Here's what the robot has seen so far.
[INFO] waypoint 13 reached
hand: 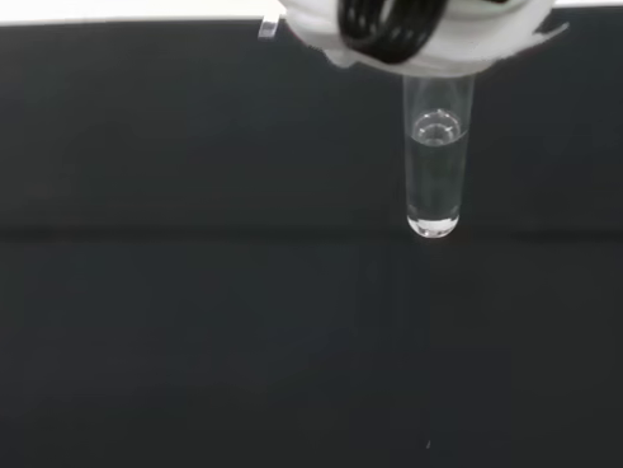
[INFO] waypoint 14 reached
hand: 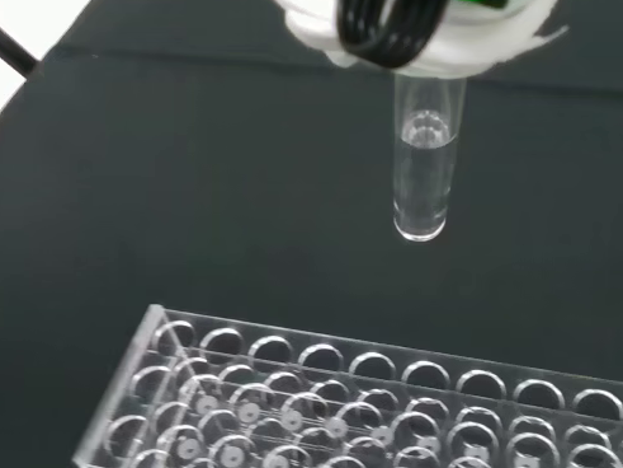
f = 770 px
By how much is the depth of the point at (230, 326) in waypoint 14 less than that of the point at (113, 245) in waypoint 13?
18.7 cm
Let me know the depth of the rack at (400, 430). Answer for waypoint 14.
39.0 cm
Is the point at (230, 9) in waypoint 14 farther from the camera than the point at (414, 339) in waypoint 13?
yes
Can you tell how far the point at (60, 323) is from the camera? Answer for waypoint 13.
55.2 cm
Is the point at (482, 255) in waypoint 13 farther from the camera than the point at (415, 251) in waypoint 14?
yes
